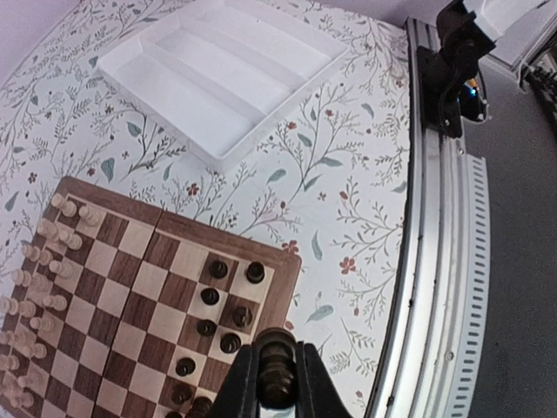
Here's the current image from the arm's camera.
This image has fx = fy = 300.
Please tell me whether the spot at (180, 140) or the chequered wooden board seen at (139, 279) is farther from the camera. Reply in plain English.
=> The spot at (180, 140) is deeper.
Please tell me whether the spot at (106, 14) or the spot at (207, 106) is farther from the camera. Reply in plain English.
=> The spot at (106, 14) is deeper.
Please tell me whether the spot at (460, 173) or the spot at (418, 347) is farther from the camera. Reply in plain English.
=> The spot at (460, 173) is deeper.
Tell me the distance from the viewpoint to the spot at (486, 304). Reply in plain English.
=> Depth: 11.4 inches.
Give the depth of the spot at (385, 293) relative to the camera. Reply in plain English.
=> About 11.4 inches.
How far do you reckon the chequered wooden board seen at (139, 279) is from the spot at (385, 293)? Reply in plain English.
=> Approximately 9.7 inches.
